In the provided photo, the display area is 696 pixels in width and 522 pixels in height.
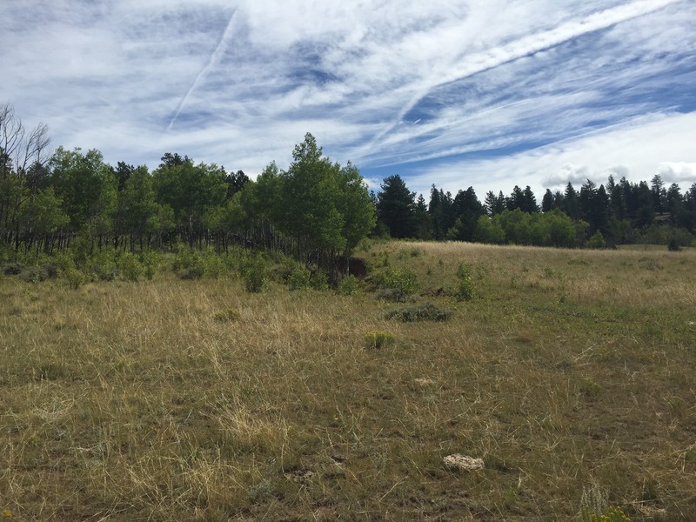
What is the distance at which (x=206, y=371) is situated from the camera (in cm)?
634

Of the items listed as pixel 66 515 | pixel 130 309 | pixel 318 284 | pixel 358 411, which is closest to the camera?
pixel 66 515

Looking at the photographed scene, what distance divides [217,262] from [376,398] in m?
17.3

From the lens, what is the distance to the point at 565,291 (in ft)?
56.8

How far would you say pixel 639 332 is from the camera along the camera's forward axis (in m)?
9.16

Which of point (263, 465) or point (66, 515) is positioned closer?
point (66, 515)

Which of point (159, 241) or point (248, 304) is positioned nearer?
point (248, 304)

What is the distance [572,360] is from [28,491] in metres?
7.06

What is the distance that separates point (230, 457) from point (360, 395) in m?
1.98

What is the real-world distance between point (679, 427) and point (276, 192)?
25.5m

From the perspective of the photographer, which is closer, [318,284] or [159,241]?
[318,284]

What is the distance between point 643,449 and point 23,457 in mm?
5858

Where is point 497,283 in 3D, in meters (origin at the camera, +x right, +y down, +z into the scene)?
(7.28, 1.08, 21.03)

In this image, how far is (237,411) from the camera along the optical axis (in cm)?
470

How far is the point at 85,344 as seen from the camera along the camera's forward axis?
7480 mm

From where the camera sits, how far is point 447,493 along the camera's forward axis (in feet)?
11.6

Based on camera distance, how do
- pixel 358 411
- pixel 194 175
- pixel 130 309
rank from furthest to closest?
pixel 194 175, pixel 130 309, pixel 358 411

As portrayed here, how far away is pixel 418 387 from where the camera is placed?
5.79 meters

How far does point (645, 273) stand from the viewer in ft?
78.9

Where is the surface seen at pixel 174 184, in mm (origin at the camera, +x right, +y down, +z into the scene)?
(-16704, -7410, 41500)

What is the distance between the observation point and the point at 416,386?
5.82 metres

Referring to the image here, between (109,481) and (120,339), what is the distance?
15.9 ft

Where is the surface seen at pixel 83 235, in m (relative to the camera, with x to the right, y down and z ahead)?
(-17.22, -1.67, 28.03)
